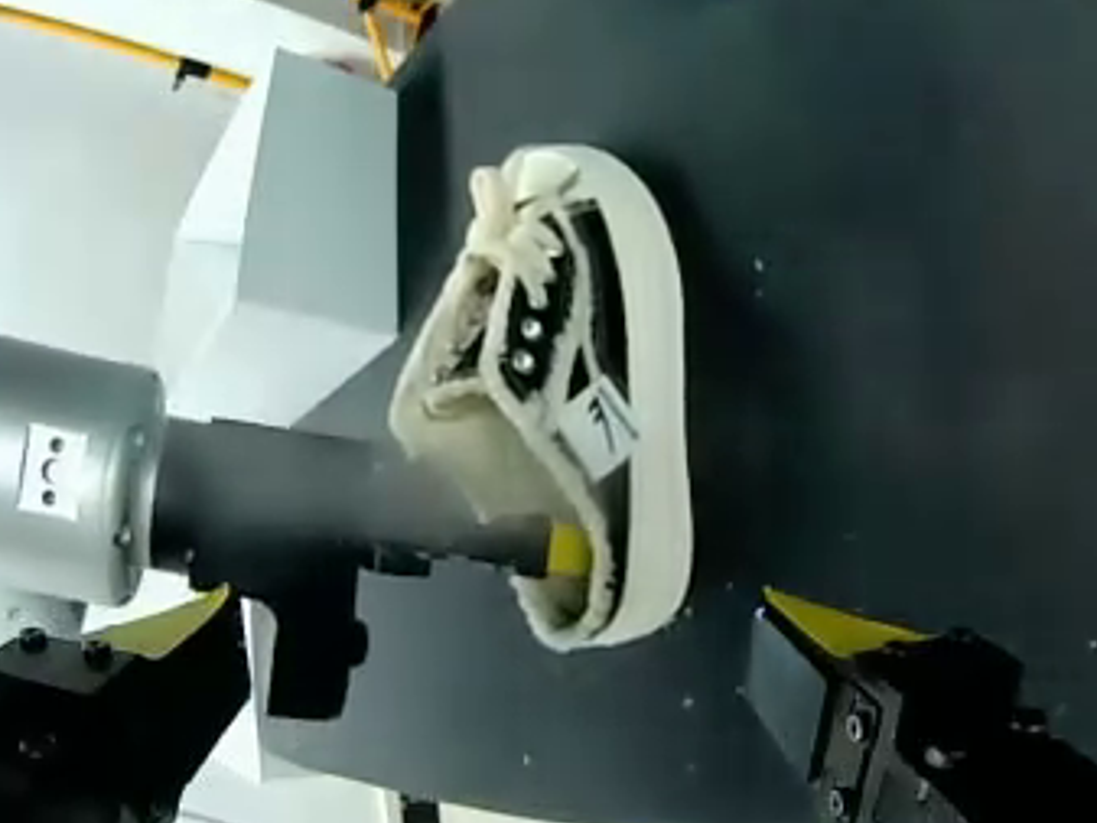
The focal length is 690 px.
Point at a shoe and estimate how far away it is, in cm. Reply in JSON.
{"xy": [545, 372], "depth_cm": 28.9}
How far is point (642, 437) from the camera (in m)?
0.298
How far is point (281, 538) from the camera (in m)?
0.234
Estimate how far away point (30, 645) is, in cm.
7.0
